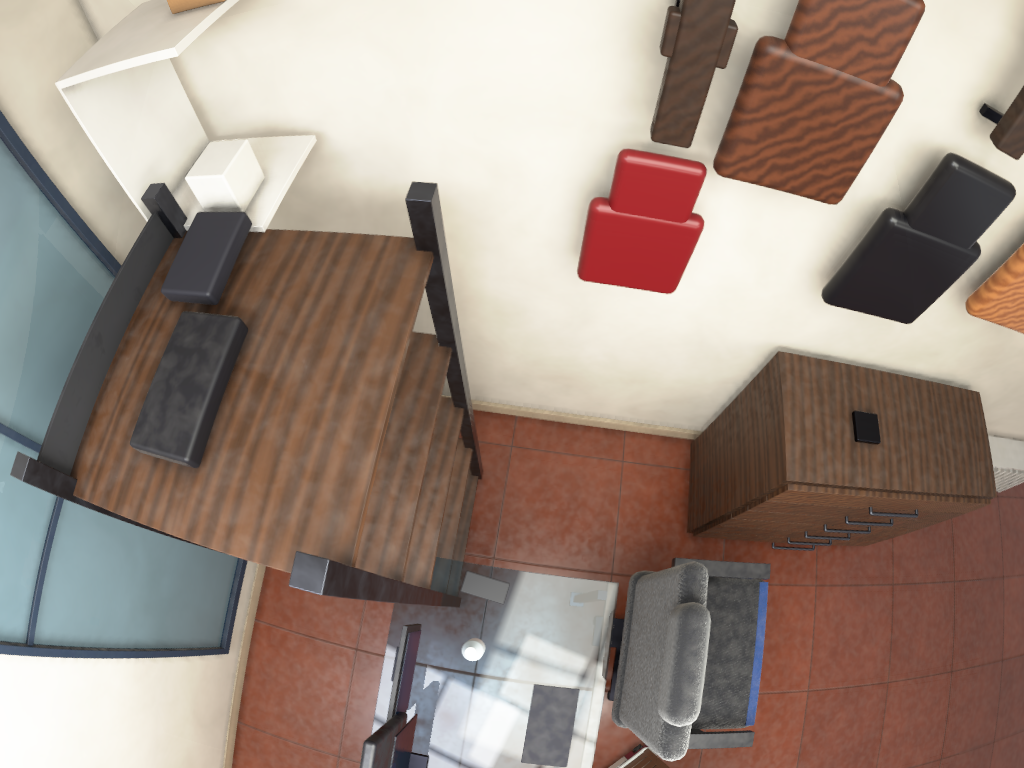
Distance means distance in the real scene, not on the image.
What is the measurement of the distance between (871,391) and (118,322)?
2418 millimetres

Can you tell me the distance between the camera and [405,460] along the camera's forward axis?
1239 millimetres

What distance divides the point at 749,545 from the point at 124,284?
9.421 feet

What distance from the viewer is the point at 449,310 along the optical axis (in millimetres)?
1205

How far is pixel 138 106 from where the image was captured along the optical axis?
87.5cm

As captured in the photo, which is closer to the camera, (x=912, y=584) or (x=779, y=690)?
(x=779, y=690)

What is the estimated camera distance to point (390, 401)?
2.865 feet

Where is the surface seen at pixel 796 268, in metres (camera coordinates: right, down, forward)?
(0.884, -0.359, 1.407)

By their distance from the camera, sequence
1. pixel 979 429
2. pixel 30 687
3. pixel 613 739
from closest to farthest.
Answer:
pixel 30 687, pixel 979 429, pixel 613 739

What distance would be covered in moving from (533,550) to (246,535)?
6.233 feet

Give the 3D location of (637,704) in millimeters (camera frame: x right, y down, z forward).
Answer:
(413, 1056, 1436)

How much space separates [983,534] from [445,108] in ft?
13.31

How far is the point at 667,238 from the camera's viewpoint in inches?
48.49

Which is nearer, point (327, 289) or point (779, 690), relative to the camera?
point (327, 289)

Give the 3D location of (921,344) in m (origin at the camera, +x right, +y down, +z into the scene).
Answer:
(1.616, -0.156, 1.580)

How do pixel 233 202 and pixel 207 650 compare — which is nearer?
pixel 233 202

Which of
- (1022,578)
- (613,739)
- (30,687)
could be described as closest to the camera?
(30,687)

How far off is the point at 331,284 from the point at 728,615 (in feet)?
5.97

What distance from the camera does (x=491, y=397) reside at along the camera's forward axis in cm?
267.5

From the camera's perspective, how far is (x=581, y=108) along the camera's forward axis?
3.507 feet

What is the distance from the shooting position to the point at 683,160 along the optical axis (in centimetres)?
102.9

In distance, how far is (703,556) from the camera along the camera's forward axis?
2.46 metres

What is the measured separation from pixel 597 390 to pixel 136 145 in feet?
6.81
